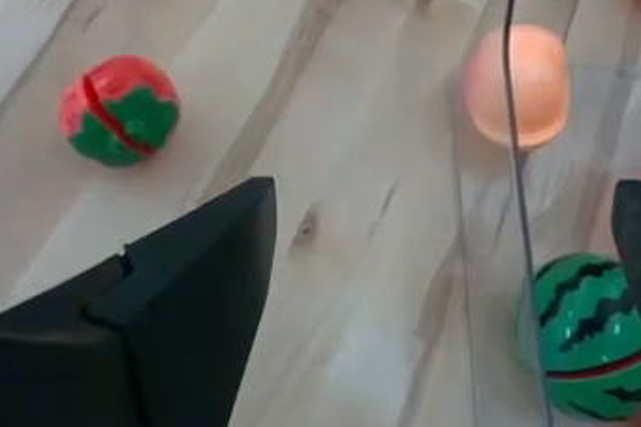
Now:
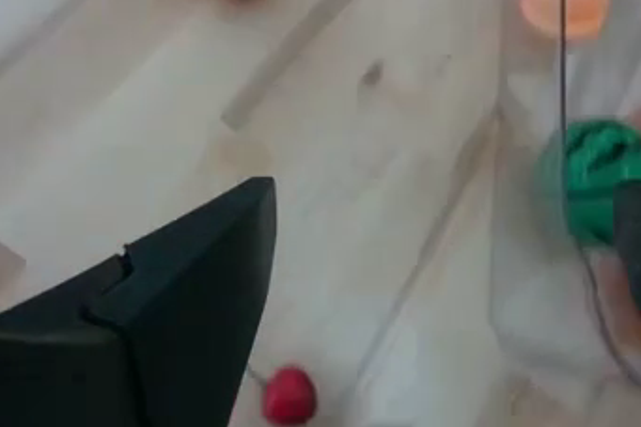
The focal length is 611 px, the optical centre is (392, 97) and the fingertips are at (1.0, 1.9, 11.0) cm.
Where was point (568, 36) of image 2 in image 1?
[525, 148]
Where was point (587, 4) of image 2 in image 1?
[541, 111]
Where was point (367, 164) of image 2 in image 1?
[310, 349]
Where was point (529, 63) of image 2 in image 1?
[488, 174]
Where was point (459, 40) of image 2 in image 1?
[404, 162]
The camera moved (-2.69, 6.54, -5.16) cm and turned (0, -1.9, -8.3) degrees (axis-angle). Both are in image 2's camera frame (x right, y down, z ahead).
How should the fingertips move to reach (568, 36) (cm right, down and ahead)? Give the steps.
Match in image 1: (525, 148)
Lens distortion: small
Corrected for the turn = (525, 148) rotated by (0, 1.9, 8.3) degrees = (537, 169)
Parallax in y = 169 - 36 = 133 px
Pixels from centre = 169 - 97 = 72 px
Depth = (focal length * move down - pixels from centre * move ahead) / parallax = (611 * 6.54 - 72 * (-5.16)) / 133 = (3995.94 - (-371.52)) / 133 = 4367.46 / 133 = 32.8 cm
Right of the camera = (x - centre x) * depth / focal length = (568 - 392) * 32.8 / 611 = 9.4 cm
Down from the camera = (y - centre y) * depth / focal length = (36 - 97) * 32.8 / 611 = -3.3 cm
From the fingertips = (right, down, depth) - fingertips = (9.4, -3.3, 32.8) - (1.0, 1.9, 11.0) = (8.4, -5.2, 21.8) cm
Would the fingertips close on that exact spot? no
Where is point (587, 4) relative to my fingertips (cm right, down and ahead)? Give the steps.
Match in image 1: (541, 111)
Lens distortion: small
Corrected for the turn = (541, 111) rotated by (0, 1.9, 8.3) degrees = (559, 134)
Parallax in y = 134 - 4 = 130 px
Pixels from centre = 134 - 97 = 37 px
Depth = (focal length * move down - pixels from centre * move ahead) / parallax = (611 * 6.54 - 37 * (-5.16)) / 130 = (3995.94 - (-190.92)) / 130 = 4186.86 / 130 = 32.2 cm
Right of the camera = (x - centre x) * depth / focal length = (587 - 392) * 32.2 / 611 = 10.3 cm
Down from the camera = (y - centre y) * depth / focal length = (4 - 97) * 32.2 / 611 = -4.9 cm
From the fingertips = (right, down, depth) - fingertips = (10.3, -4.9, 32.2) - (1.0, 1.9, 11.0) = (9.3, -6.8, 21.2) cm
Would the fingertips close on that exact spot? no
